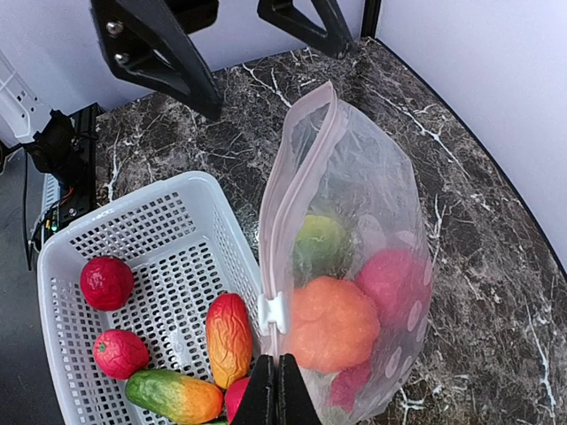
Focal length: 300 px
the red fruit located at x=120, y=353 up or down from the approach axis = Down.
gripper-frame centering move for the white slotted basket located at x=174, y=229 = Left: 137 mm / down: 102 mm.
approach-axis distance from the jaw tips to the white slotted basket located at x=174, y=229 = 282 mm.
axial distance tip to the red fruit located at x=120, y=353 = 130 mm.
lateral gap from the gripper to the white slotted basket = Left: 137 mm.
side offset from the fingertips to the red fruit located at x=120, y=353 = Left: 176 mm.
